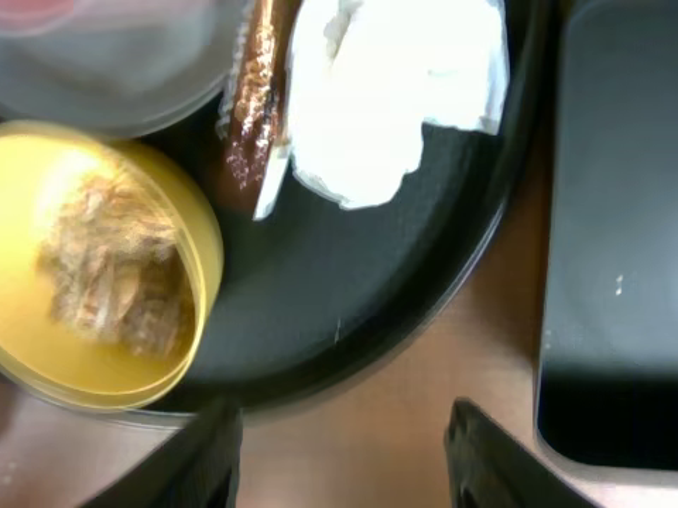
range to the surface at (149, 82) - 19.3 centimetres
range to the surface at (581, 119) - 17.0 centimetres
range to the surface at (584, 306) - 19.4 centimetres
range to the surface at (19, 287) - 22.2 centimetres
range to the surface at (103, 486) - 30.2 centimetres
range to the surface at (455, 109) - 15.9 centimetres
